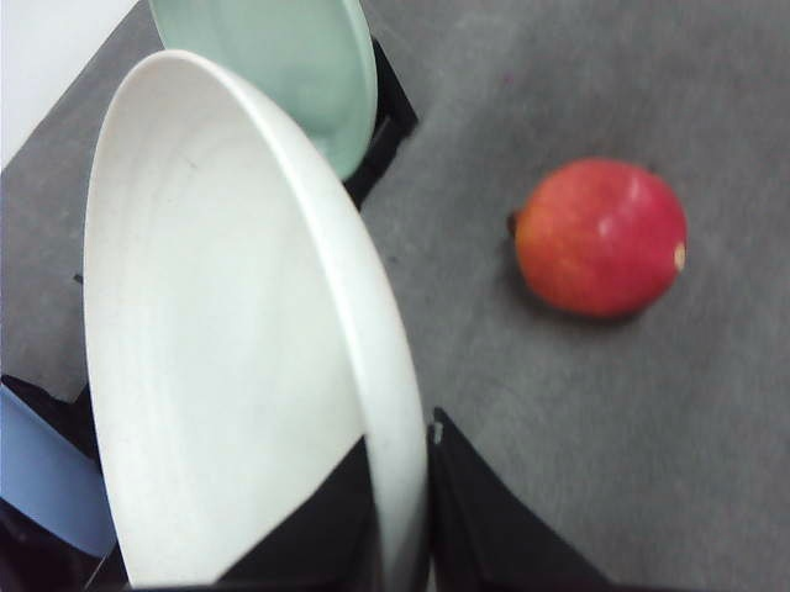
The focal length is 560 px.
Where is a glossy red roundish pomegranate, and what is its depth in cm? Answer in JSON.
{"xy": [601, 237], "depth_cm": 25.8}
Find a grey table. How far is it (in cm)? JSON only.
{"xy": [642, 469], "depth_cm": 26.6}
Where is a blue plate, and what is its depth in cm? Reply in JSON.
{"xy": [43, 475], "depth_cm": 33.7}
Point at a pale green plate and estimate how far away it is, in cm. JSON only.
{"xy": [290, 62], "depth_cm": 38.3}
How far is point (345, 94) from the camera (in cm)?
35.9
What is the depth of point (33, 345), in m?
0.483
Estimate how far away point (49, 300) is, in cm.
50.1
